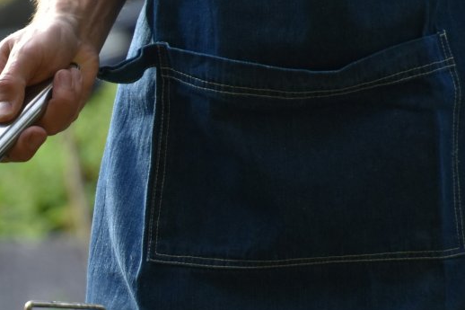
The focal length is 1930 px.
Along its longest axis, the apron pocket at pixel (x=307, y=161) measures 0.23 meters.
